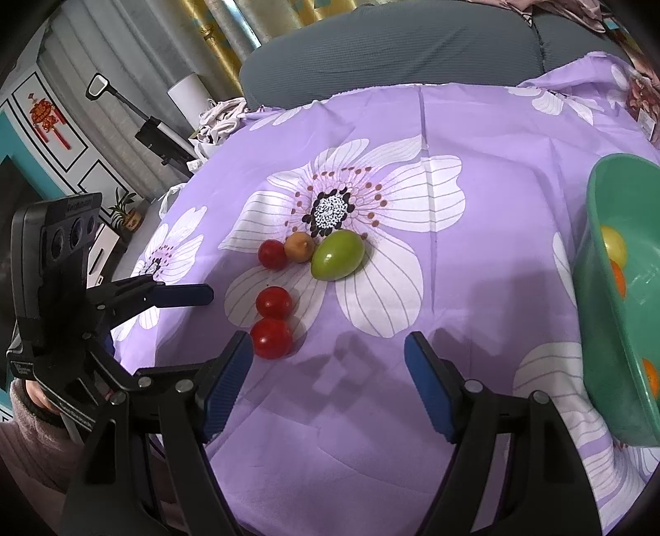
the green fruit located at (x=337, y=255), width
Measure in centimetres. Answer in a sentence.

The true width of the green fruit located at (x=337, y=255) is 4.6 centimeters.

hey which is further back, the small yellow-brown fruit located at (x=299, y=246) or the green fruit located at (x=337, y=255)
Answer in a sentence.

Between the small yellow-brown fruit located at (x=299, y=246) and the green fruit located at (x=337, y=255), the more distant from the lens is the small yellow-brown fruit.

Let's figure out how wide the small yellow-brown fruit located at (x=299, y=246) is. Measure in centimetres. Answer in a sentence.

The small yellow-brown fruit located at (x=299, y=246) is approximately 2.7 centimeters in width.

